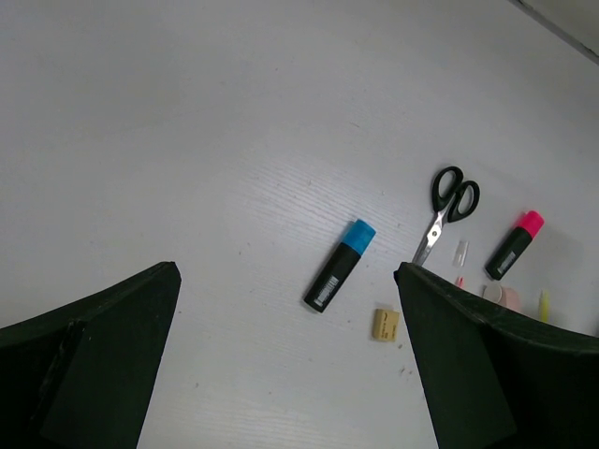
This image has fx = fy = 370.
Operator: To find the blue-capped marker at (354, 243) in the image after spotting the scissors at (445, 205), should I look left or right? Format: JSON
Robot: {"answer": "left"}
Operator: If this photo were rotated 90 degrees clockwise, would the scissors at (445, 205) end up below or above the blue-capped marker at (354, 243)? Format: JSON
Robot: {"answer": "below"}
